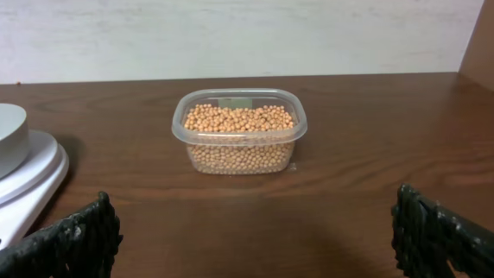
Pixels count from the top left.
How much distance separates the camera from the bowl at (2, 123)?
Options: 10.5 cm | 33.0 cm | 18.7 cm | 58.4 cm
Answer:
33.0 cm
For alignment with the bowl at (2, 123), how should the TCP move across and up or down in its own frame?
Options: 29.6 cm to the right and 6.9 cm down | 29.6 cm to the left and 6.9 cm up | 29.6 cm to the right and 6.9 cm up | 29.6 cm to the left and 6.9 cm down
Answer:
29.6 cm to the left and 6.9 cm down
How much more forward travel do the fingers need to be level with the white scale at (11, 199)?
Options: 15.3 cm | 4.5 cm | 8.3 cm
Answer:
15.3 cm
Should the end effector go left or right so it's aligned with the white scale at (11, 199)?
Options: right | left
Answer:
left
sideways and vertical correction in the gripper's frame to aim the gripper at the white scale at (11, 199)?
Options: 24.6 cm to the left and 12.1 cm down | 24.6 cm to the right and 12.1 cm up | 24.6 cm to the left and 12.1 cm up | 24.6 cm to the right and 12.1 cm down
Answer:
24.6 cm to the left and 12.1 cm down
